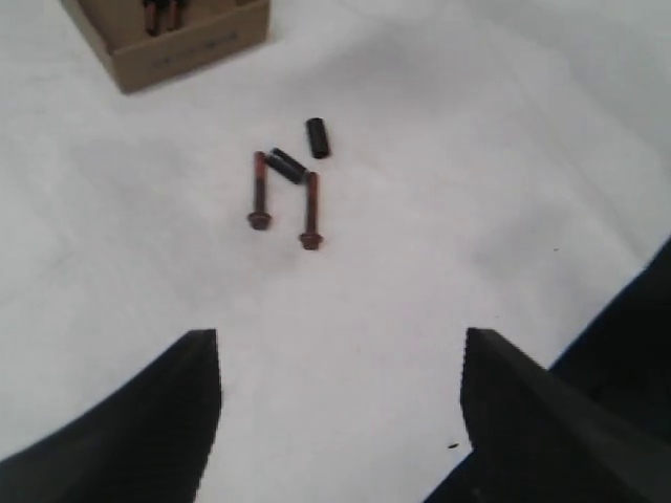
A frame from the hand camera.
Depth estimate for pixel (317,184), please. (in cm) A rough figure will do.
About 45 centimetres.
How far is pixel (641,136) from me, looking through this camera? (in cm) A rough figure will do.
It's 56 centimetres away.
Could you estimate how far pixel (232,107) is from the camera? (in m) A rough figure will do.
It's about 0.46 metres away.
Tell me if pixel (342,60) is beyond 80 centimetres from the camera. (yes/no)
No.
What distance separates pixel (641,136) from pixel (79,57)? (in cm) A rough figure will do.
That's roughly 56 centimetres.
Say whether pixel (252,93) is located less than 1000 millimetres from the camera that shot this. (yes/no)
Yes.
